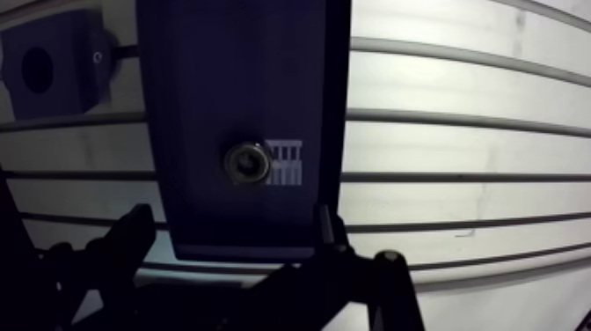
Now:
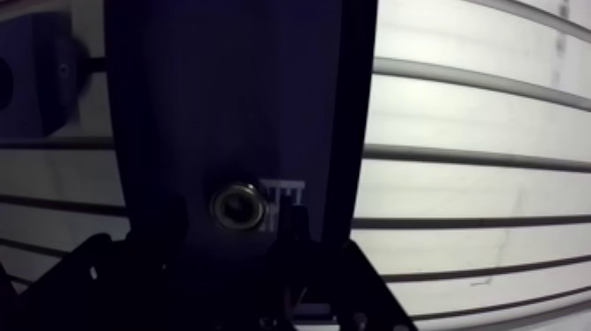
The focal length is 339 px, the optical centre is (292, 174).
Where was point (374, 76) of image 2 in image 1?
[356, 53]
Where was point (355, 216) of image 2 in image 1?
[345, 169]
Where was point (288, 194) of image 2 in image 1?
[289, 152]
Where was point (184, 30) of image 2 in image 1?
[201, 21]
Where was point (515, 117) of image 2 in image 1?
[482, 84]
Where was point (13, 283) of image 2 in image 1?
[39, 255]
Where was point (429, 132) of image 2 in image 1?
[406, 98]
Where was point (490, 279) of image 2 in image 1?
[473, 232]
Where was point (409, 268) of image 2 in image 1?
[397, 218]
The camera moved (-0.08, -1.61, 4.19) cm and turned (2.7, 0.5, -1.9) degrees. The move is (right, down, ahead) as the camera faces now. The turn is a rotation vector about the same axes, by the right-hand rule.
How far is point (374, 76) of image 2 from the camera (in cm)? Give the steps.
Same point in image 1: (356, 53)
Lens distortion: too large to triangulate
Estimated depth ≈ 17.3 cm
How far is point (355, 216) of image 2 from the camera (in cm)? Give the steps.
Same point in image 1: (345, 169)
Lens distortion: small
Corrected for the turn = (345, 169) rotated by (-2.7, -0.5, 1.9) degrees = (342, 187)
Parallax in y = 187 − 216 = -29 px
Pixels from centre = 187 − 174 = 13 px
Depth = (focal length × move down − pixels from centre × move ahead) / parallax = (339 × (-1.61) − 13 × 4.19) / (-29) = (-545.79 − 54.47) / (-29) = -600.26 / (-29) = 20.7 cm
